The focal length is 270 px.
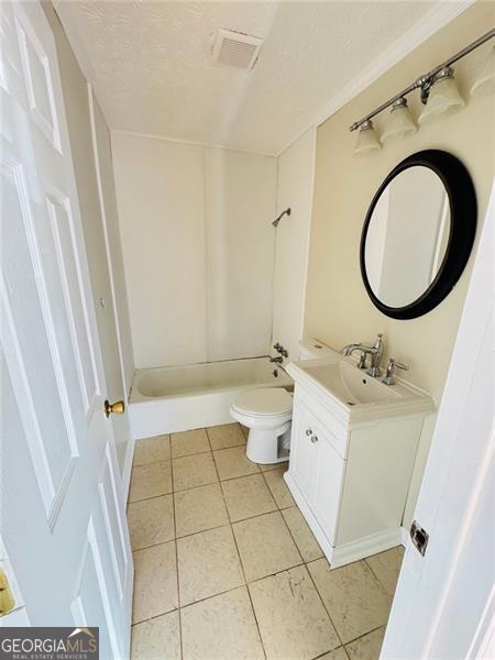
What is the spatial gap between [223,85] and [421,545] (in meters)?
2.11

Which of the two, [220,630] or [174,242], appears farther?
[174,242]

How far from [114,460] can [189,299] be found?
1801 millimetres

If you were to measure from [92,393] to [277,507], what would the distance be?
133cm

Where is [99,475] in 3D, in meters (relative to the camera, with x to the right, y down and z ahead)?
(-0.45, 0.44, 0.83)

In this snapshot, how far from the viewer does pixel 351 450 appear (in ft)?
3.92

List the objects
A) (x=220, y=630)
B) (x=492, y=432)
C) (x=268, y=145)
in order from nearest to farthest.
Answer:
(x=492, y=432)
(x=220, y=630)
(x=268, y=145)

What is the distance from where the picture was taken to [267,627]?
1.10m

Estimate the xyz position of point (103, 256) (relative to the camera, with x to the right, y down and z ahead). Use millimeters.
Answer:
(-890, -453, 1698)

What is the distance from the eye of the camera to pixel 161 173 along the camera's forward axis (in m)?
2.31

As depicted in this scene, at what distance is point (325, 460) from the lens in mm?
1356

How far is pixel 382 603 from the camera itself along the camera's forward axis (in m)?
1.20

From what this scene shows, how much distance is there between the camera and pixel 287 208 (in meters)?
2.44

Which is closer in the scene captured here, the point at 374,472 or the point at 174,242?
the point at 374,472

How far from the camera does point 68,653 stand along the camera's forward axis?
54 cm

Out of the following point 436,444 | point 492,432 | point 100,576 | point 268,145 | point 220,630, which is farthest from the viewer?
point 268,145

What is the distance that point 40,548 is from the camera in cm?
44

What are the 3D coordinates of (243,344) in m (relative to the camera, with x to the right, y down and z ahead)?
(-0.04, 0.16, 2.96)

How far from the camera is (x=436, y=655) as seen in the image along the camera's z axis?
50 centimetres

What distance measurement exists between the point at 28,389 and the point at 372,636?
1.54m

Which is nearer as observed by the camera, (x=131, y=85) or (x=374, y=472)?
(x=374, y=472)

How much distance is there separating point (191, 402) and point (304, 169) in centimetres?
206

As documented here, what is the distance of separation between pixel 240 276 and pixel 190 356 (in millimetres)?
963
